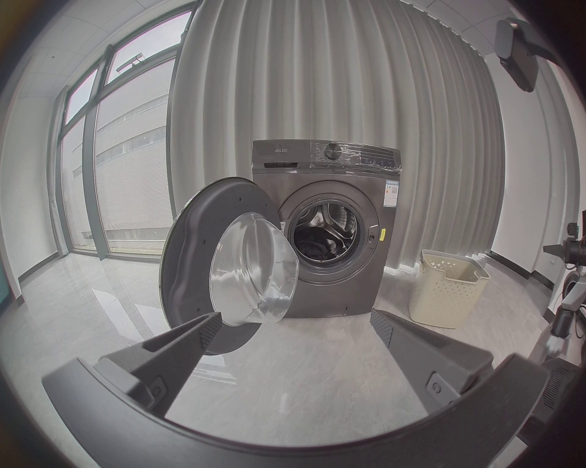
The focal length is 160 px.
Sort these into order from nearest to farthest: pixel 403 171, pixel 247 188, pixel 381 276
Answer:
pixel 247 188, pixel 381 276, pixel 403 171

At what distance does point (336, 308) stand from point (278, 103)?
1.241 m

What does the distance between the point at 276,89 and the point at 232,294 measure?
3.703ft

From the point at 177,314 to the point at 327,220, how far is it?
32.03 inches

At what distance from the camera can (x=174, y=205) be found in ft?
3.353

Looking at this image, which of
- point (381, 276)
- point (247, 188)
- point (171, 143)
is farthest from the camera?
point (171, 143)

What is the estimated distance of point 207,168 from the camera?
890mm

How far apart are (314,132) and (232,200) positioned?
0.883 metres

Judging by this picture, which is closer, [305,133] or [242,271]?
[242,271]

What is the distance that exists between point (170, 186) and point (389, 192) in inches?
54.62

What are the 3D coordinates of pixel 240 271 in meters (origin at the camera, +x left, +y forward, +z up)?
(0.098, 0.294, -0.072)

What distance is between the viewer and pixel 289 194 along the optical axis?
0.577 meters

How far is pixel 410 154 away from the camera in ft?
2.943

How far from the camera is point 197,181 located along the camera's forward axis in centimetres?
93.5

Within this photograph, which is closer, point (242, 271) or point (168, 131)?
point (242, 271)

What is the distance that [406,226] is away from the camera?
1.050m

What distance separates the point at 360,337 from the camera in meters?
0.644

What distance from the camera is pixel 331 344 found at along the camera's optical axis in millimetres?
626

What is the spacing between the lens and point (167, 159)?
92.5 centimetres

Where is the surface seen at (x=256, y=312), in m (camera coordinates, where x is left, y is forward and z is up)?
(0.072, 0.299, -0.161)

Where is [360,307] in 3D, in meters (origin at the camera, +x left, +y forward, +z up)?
(-0.365, 0.757, -0.395)

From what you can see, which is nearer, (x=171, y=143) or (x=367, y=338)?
(x=367, y=338)

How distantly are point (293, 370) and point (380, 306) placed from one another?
62.7cm
